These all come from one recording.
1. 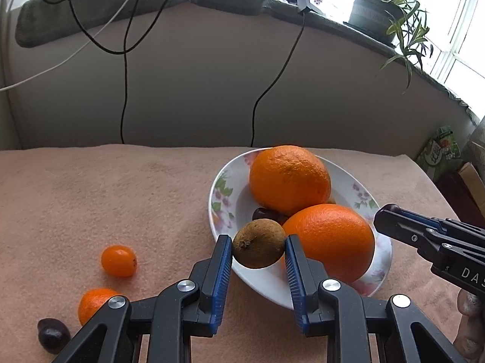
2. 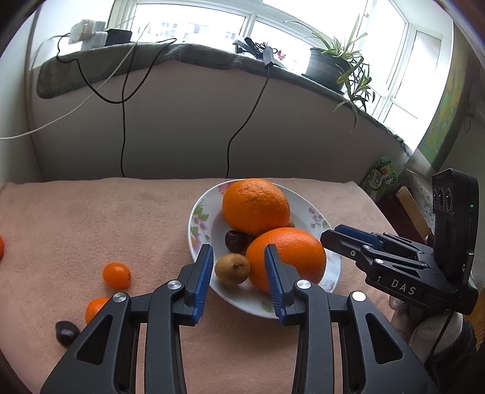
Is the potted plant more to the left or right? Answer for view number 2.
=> right
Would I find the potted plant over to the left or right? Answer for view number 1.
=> right
